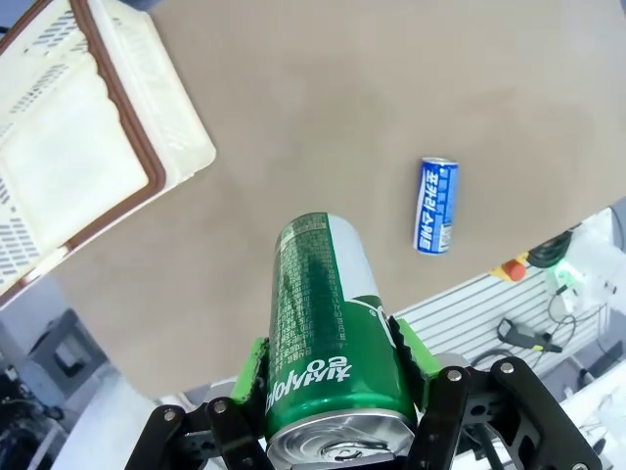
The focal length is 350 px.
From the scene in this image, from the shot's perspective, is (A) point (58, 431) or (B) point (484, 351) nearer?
(B) point (484, 351)

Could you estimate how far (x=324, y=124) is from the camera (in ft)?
1.521

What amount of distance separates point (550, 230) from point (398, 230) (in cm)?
28.9

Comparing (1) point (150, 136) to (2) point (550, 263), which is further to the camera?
(2) point (550, 263)

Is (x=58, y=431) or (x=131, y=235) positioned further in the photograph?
(x=58, y=431)

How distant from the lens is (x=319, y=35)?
16.53 inches

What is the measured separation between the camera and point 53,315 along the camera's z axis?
59.27 inches

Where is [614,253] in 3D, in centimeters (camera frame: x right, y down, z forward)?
(64.2, 2.7, 56.5)

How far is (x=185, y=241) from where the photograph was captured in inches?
20.26

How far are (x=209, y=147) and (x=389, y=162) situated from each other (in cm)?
25.0

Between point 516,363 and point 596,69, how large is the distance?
636 mm

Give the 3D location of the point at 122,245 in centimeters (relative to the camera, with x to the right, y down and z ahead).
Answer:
(-31.0, 0.8, 51.3)

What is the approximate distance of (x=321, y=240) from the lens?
0.173m

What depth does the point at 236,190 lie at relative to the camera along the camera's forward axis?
19.35 inches

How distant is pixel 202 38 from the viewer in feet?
1.355

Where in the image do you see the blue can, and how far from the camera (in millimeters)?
[436,206], 459 millimeters

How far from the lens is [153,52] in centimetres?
36.5

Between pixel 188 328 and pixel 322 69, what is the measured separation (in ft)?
1.515
